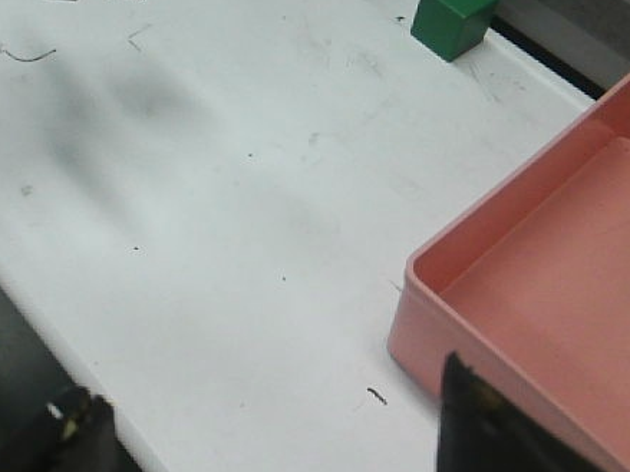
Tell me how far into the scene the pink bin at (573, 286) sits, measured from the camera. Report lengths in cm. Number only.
49.7
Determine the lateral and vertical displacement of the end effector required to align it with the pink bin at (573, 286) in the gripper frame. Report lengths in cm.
right 21.5 / down 13.4
